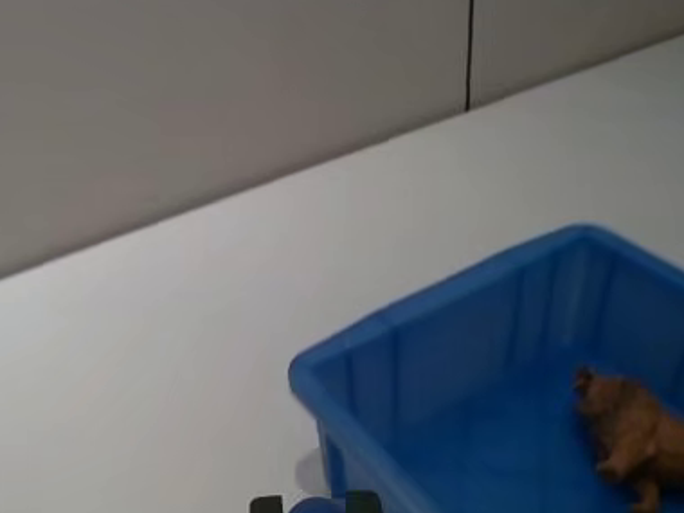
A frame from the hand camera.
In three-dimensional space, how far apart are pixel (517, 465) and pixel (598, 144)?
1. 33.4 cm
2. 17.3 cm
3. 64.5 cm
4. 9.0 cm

1

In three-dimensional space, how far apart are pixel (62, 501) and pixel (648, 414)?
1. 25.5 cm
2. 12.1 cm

1

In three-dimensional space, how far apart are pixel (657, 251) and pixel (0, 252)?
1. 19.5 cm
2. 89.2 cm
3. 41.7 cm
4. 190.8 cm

3

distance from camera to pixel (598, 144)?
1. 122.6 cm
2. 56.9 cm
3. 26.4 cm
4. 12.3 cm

2

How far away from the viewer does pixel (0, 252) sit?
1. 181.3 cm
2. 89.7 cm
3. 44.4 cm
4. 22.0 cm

3

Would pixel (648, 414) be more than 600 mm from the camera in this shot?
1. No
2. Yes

1

